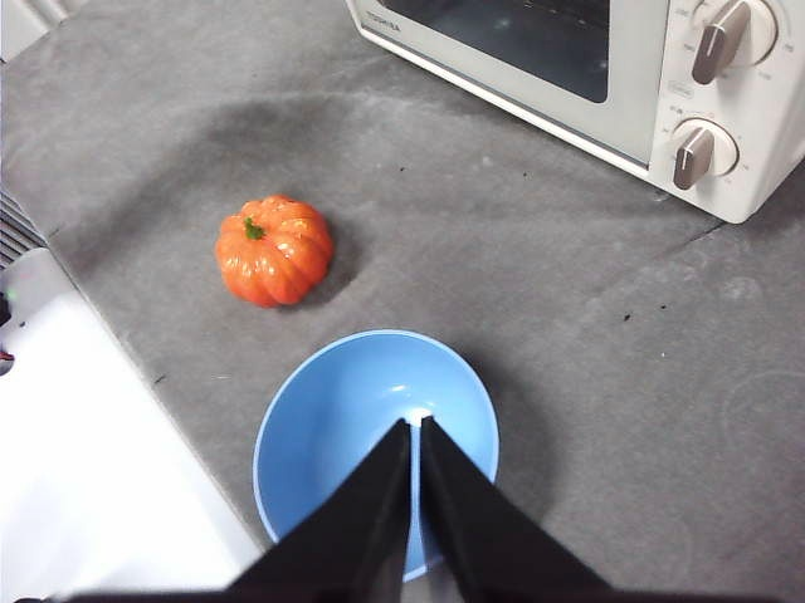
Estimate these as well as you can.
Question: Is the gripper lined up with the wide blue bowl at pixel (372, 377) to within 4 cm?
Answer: No.

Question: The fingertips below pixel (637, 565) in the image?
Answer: No.

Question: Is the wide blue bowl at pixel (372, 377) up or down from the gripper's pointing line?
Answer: Move down.

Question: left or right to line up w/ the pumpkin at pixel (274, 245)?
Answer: Left, judging by the image.

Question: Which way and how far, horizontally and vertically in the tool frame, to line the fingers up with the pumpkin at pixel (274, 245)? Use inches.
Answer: Move 3.7 in left and 1.3 in down.

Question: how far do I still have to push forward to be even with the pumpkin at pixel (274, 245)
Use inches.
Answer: Estimated 10.8 in.

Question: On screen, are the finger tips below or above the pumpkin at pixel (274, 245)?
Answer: In the picture, the finger tips are below the pumpkin at pixel (274, 245).

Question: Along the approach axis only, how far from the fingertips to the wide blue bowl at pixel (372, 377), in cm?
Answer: I'd say 21.2 cm.

